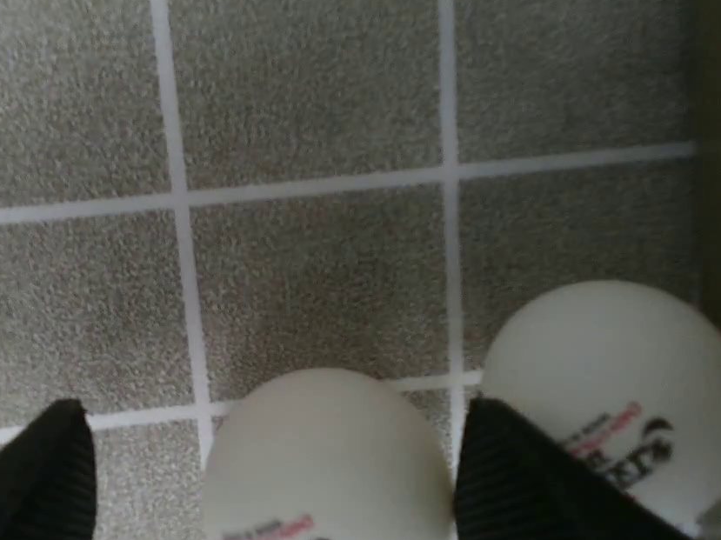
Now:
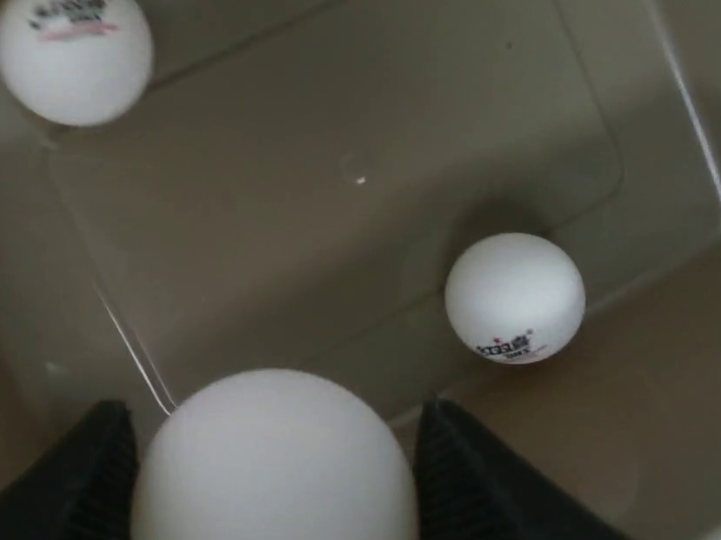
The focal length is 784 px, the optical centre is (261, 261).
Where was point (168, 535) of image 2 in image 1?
moved
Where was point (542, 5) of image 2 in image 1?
out of view
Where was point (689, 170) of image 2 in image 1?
out of view
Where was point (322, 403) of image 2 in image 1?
moved
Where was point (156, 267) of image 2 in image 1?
out of view
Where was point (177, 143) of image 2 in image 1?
out of view
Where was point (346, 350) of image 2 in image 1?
out of view
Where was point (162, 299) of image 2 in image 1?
out of view
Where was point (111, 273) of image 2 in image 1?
out of view
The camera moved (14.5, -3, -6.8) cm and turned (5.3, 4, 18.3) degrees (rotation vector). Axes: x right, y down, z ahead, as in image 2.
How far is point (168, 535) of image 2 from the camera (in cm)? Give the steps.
In image 1: it moved, so can't triangulate
Depth by eye ~ 9.7 cm
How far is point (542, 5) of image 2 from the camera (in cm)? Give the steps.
In image 1: out of view, so can't triangulate
Depth by eye ~ 26.1 cm
